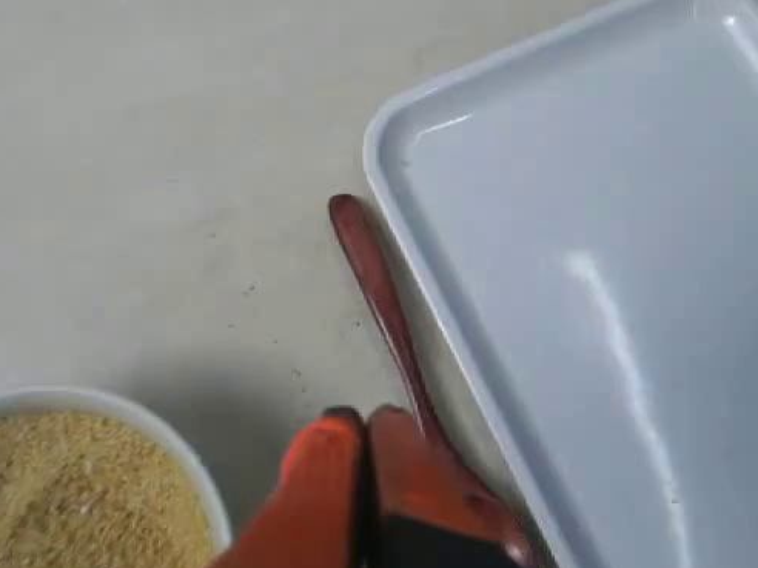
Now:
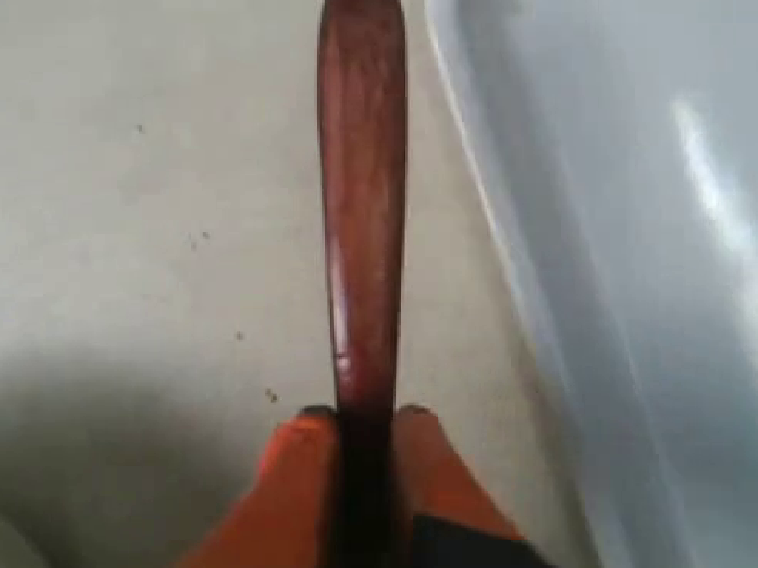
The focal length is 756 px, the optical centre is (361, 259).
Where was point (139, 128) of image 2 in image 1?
[212, 234]
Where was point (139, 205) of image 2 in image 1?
[214, 275]
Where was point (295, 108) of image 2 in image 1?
[298, 218]
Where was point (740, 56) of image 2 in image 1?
[515, 180]
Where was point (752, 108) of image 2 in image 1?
[524, 204]
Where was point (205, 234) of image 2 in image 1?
[252, 288]
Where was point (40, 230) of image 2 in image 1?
[156, 293]
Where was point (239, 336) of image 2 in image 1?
[275, 341]
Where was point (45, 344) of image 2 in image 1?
[160, 358]
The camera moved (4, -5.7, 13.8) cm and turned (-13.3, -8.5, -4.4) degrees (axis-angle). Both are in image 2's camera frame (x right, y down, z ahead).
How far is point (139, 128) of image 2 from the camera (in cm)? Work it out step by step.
Same point in image 1: (212, 234)
Lens distortion: small
Corrected for the turn = (212, 234) rotated by (13.3, 8.5, 4.4) degrees = (332, 48)
Shift in x = 332 - 139 = 193 px
Pixels from centre = 332 - 361 = -29 px
Depth = (focal length · move right - pixels from centre · move ahead) / shift = (756 · 4 - (-29) · 13.8) / 193 = (3024 - (-400.2)) / 193 = 3424.2 / 193 = 17.7 cm
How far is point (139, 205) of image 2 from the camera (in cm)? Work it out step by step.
Same point in image 1: (214, 275)
Lens distortion: small
Corrected for the turn = (214, 275) rotated by (13.3, 8.5, 4.4) degrees = (332, 91)
Shift in x = 332 - 139 = 193 px
Pixels from centre = 332 - 361 = -29 px
Depth = (focal length · move right - pixels from centre · move ahead) / shift = (756 · 4 - (-29) · 13.8) / 193 = (3024 - (-400.2)) / 193 = 3424.2 / 193 = 17.7 cm
